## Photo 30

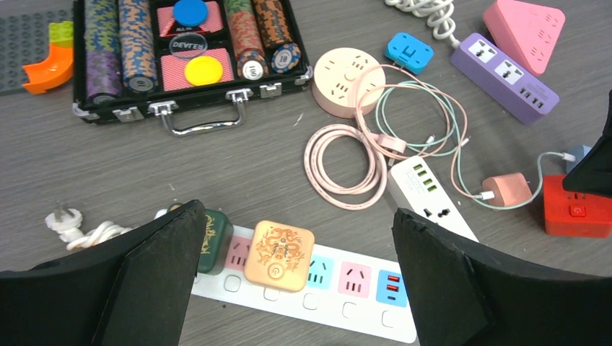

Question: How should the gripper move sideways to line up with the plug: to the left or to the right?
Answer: Right.

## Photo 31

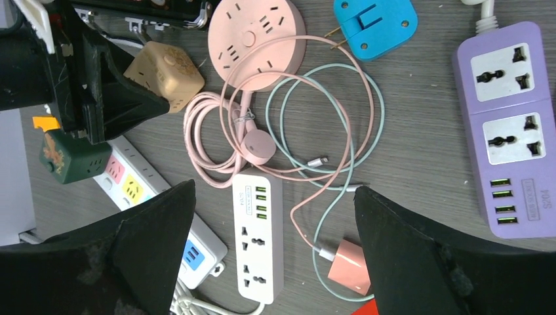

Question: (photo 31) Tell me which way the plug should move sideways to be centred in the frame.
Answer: Right.

